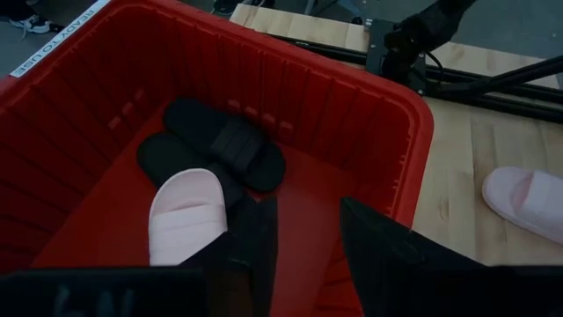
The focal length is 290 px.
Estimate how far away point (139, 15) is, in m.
0.389
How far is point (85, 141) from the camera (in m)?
0.407
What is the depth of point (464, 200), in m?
0.491
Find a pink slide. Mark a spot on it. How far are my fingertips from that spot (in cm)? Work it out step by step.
Where the fingertips would meet: pixel (310, 210), depth ≈ 11.0 cm
Pink slide: pixel (186, 216), depth ≈ 35.1 cm
Forward = object depth - fingertip depth = 35.1 - 11.0 = 24.1 cm
Right of the fingertips ≈ -13.1 cm
Down from the fingertips ≈ 4.9 cm
Distance = sqrt(forward^2 + right^2 + down^2) = sqrt(24.1^2 + (-13.1)^2 + 4.9^2) = 27.9 cm
